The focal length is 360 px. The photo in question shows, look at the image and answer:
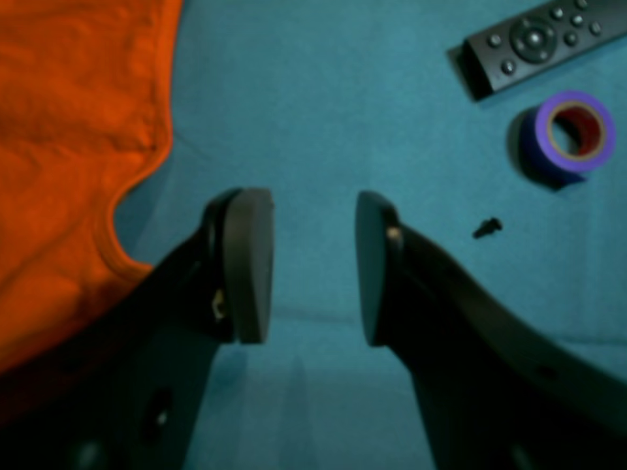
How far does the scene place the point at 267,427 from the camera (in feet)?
0.651

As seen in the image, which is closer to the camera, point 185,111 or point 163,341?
point 163,341

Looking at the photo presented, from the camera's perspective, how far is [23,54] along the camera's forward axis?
20.2 cm

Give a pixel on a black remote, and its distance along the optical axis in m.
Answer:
[552,40], 0.223 m

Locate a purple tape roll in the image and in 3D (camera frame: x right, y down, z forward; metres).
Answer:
(572, 134), at (0.167, -0.065, 0.231)

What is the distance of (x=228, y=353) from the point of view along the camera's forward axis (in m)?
0.201

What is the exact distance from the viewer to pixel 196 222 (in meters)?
0.206

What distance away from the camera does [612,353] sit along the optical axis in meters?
0.222

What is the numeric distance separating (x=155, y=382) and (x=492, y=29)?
261 mm

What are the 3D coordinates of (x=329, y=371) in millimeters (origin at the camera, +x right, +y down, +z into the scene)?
(9, 78, 205)

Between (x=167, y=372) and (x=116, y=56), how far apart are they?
0.207 meters

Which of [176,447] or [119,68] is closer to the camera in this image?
[176,447]

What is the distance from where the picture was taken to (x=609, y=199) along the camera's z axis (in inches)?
9.12

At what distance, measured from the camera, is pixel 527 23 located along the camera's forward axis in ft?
0.730

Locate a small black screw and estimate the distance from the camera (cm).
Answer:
[486,228], 22.0 cm

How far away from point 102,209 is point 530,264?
254 mm

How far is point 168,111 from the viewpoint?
0.205 meters

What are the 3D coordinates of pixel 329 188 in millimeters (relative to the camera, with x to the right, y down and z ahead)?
(10, -28, 216)

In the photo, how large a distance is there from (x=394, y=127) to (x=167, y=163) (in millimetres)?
139

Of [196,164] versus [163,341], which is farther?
[196,164]
